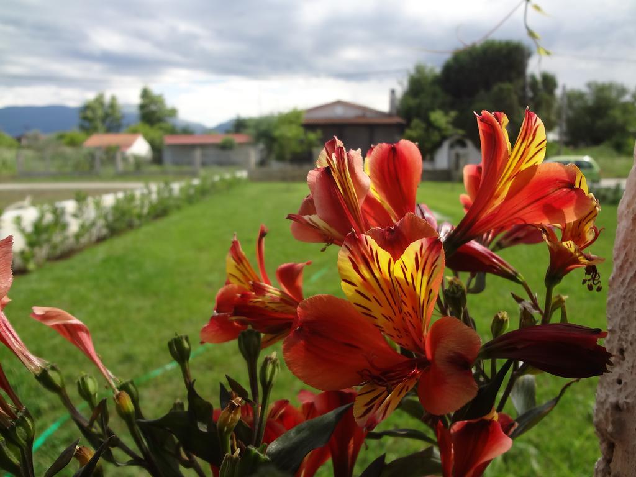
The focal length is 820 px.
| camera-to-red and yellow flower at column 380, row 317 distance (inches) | 11 |
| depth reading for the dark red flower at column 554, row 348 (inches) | 11 |
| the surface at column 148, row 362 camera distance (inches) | 16 |
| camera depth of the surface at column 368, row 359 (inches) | 11 |
